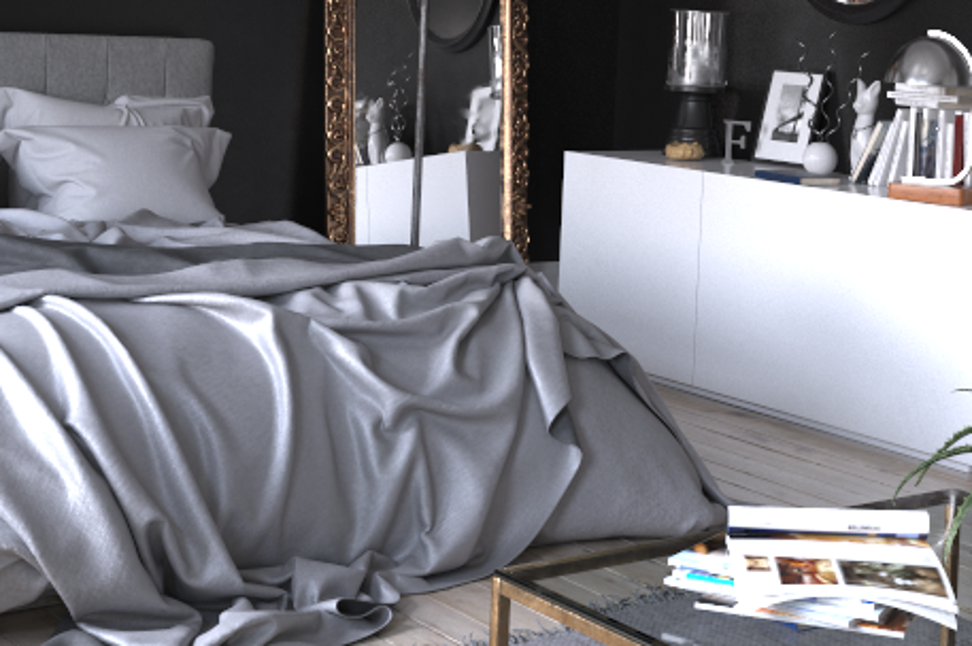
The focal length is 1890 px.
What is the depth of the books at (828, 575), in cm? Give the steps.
Edges: (730, 568), (948, 574)
Actual size ≈ 33.2 cm
Apparent size = sqrt((948 - 730)^2 + (574 - 568)^2) = 218 px
Depth = focal length * actual size / apparent size = 1890 * 33.2 / 218 = 287.8 cm
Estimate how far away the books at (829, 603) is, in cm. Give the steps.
Edges: (664, 579), (869, 616)
Actual size ≈ 32.4 cm
Apparent size = sqrt((869 - 664)^2 + (616 - 579)^2) = 208 px
Depth = focal length * actual size / apparent size = 1890 * 32.4 / 208 = 294.4 cm
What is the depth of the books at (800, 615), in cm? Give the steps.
Edges: (698, 600), (906, 626)
Actual size ≈ 32.2 cm
Apparent size = sqrt((906 - 698)^2 + (626 - 600)^2) = 210 px
Depth = focal length * actual size / apparent size = 1890 * 32.2 / 210 = 289.8 cm
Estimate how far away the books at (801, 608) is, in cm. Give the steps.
Edges: (665, 586), (905, 621)
Actual size ≈ 37.5 cm
Apparent size = sqrt((905 - 665)^2 + (621 - 586)^2) = 243 px
Depth = focal length * actual size / apparent size = 1890 * 37.5 / 243 = 291.7 cm
